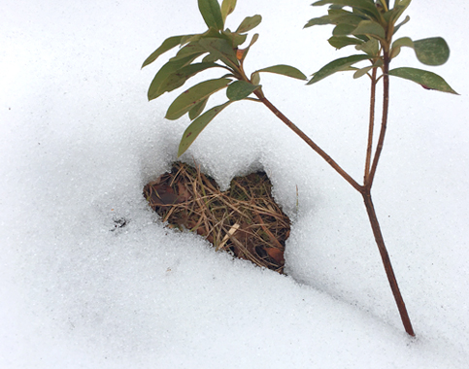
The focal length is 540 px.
distance camera to the brown stem seen at (387, 261) = 61.2 centimeters
true length of the green leaf seen at (423, 79) = 7.1 centimeters
direct distance the thin branch seen at (384, 117)–the green leaf seen at (423, 79) = 5.4 centimeters
object length the brown stem seen at (387, 261) = 17.2 centimeters
